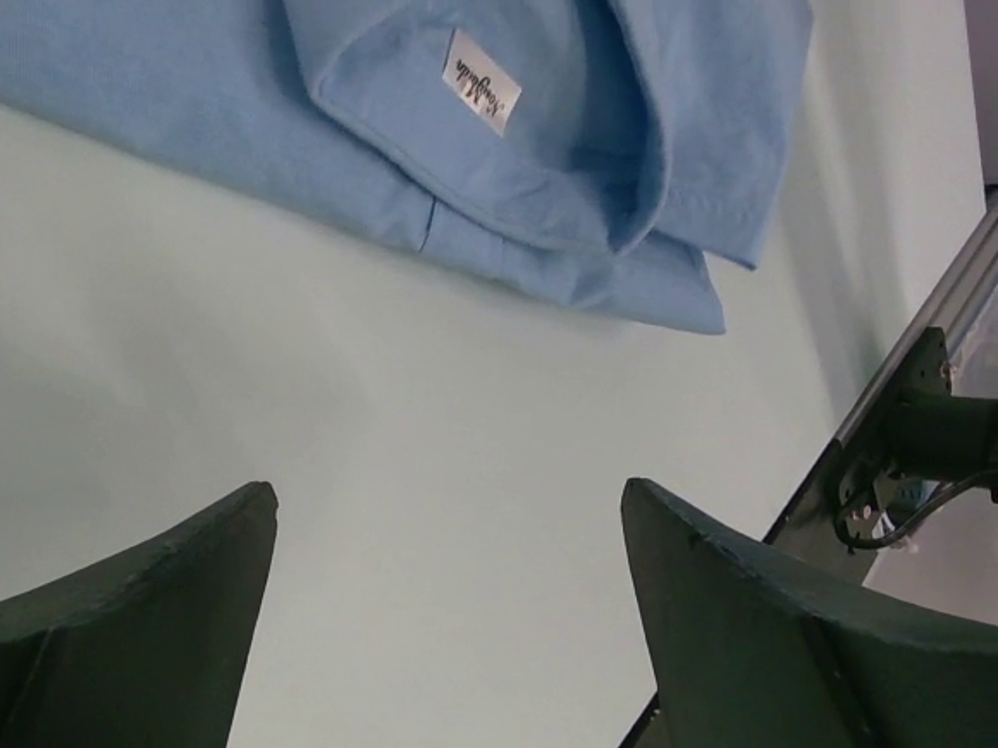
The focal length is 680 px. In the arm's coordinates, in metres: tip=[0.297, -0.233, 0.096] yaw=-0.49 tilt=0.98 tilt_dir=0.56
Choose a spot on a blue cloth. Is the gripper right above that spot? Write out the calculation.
Blue cloth: pixel (637, 160)
Going straight down, the gripper lands at: (281, 443)
Offset right in the image ~ 0.132 m
Offset up in the image ~ 0.100 m
Image right, in the arm's axes = (cos(yaw), sin(yaw)) = (cos(-0.49), sin(-0.49)) = (0.882, -0.471)
Image up, in the arm's axes = (-sin(yaw), cos(yaw)) = (0.471, 0.882)
Move = offset right * image right + offset up * image up = 0.132 * (0.882, -0.471) + 0.100 * (0.471, 0.882) = (0.164, 0.026) m
Goal = tip + move = (0.297, -0.233) + (0.164, 0.026) = (0.461, -0.207) m
Distance to move = sqrt(0.164**2 + 0.026**2) = 0.166 m
Lined up (within 0.02 m)? 0.166 >= 0.02, so no
